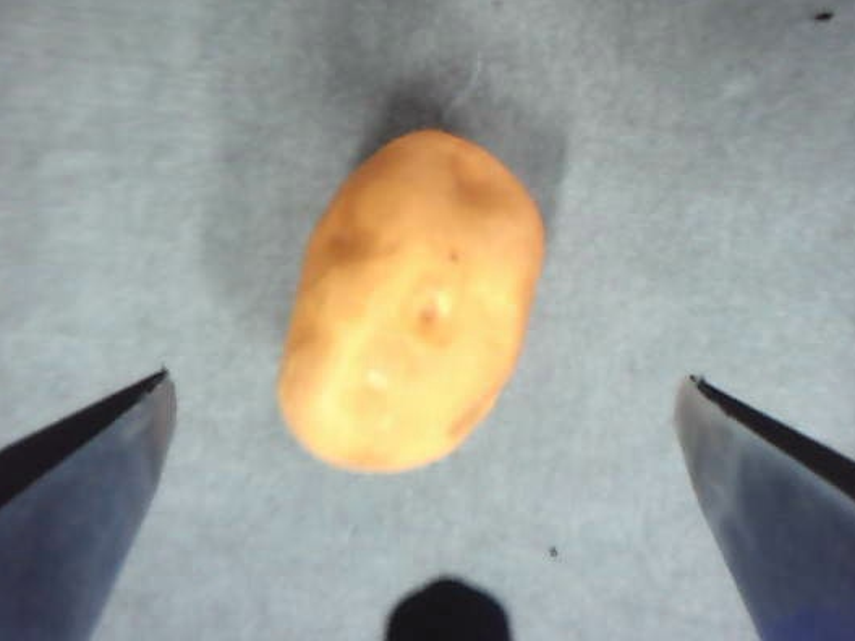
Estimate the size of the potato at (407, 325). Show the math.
Actual size ~ 9.0 cm
Endpoints: (372, 470), (453, 136)
Size in the image = sqrt((453 - 372)**2 + (470 - 136)**2) = 344 px
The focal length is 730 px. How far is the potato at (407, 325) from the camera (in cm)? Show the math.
Depth = focal length * actual size / size in the image = 730 * 9.0 / 344 = 19.1 cm
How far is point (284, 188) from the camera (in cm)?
22.2
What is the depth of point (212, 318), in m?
0.231
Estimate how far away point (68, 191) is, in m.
0.220
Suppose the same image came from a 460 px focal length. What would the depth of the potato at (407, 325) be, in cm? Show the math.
Depth = focal length * actual size / size in the image = 460 * 9.0 / 344 = 12.0 cm
